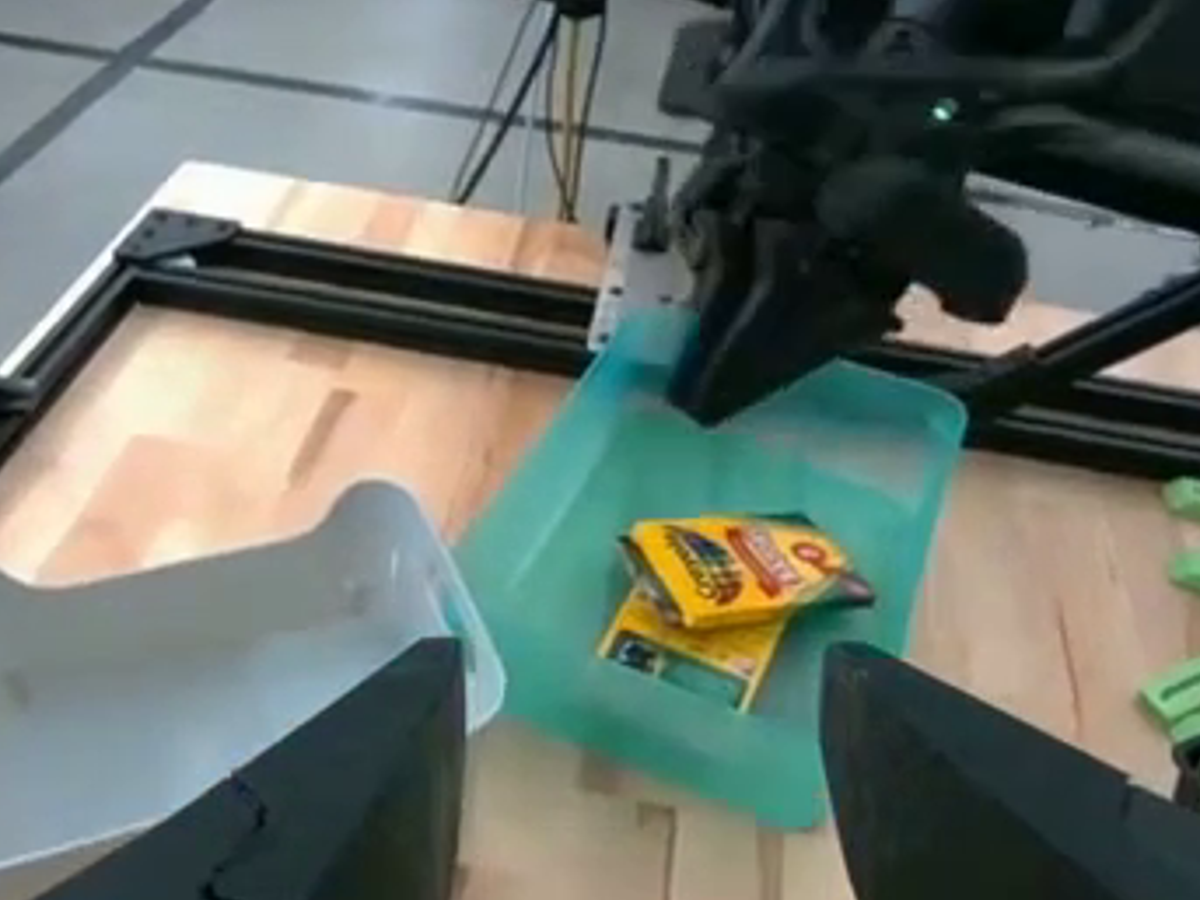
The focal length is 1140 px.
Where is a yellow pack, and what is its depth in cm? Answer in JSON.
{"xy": [729, 569], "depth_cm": 52.8}
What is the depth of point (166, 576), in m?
0.470
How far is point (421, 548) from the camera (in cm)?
46.5
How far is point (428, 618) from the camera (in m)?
0.468
